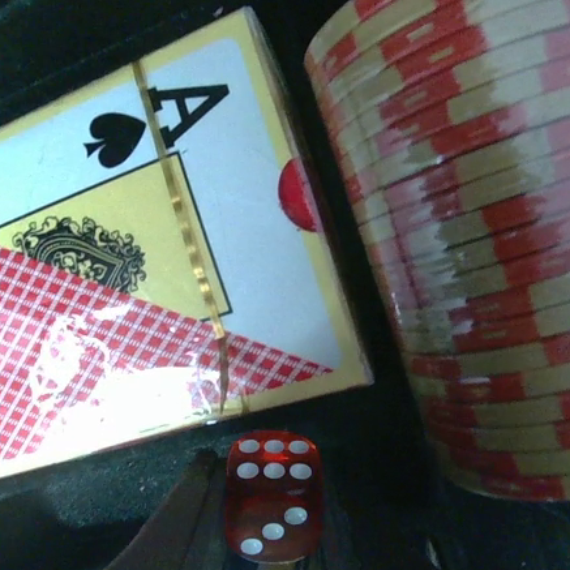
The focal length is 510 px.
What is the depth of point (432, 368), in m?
0.071
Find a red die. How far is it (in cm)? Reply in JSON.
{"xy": [274, 467], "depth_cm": 8.0}
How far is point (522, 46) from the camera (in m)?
0.057
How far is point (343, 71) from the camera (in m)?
0.067
